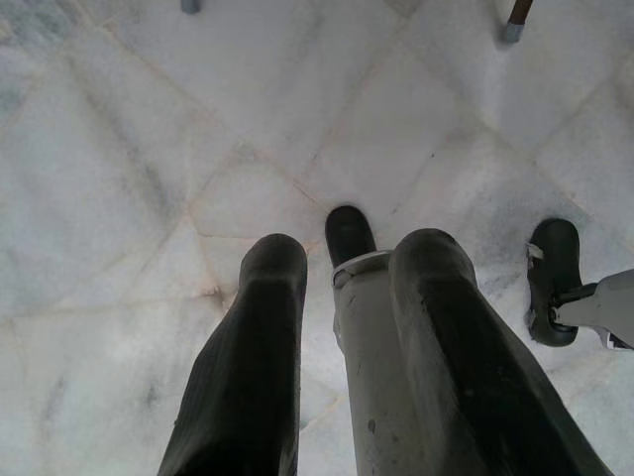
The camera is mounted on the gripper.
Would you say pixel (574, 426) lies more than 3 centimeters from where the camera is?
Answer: yes
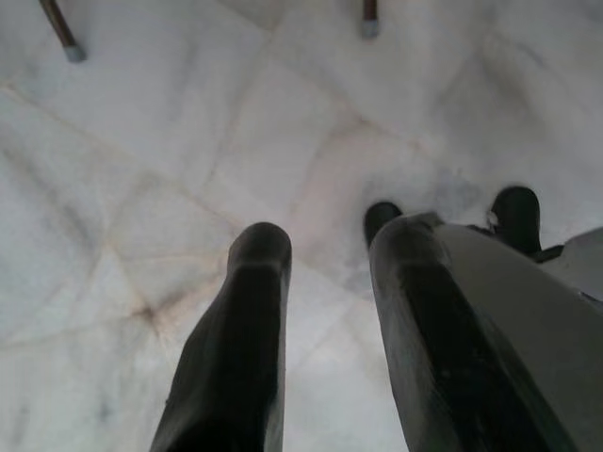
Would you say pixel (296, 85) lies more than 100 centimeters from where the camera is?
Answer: no
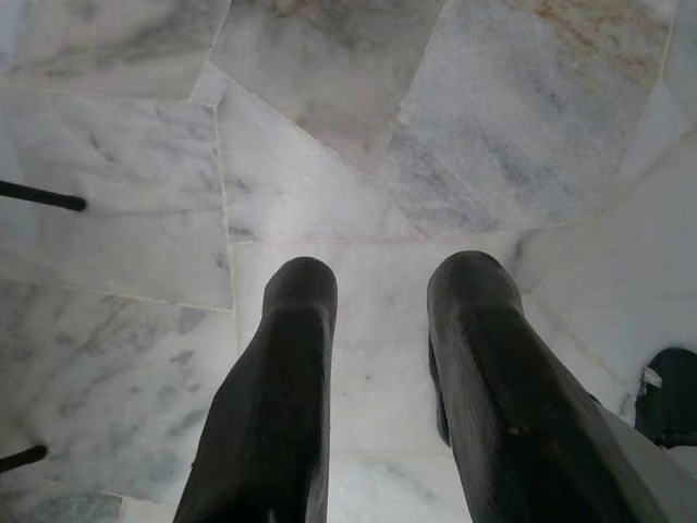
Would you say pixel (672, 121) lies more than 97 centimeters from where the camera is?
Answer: no
